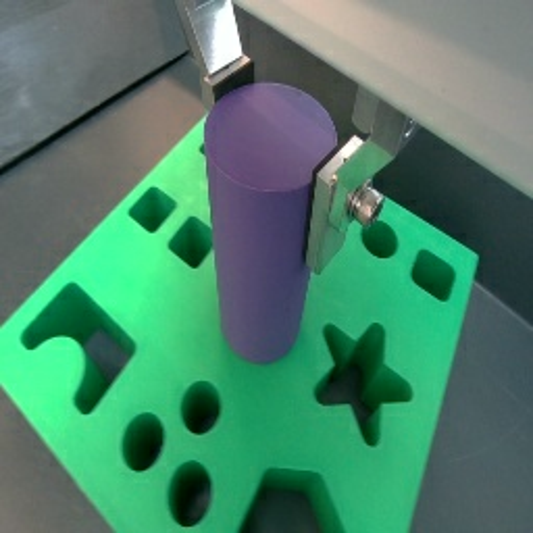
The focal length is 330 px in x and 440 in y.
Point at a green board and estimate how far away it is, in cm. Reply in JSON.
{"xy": [188, 436], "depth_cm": 16.9}
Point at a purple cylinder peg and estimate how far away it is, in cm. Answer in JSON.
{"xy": [265, 142], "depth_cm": 11.7}
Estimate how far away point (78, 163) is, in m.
0.322
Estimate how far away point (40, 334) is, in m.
0.201
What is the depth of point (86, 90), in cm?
34.9
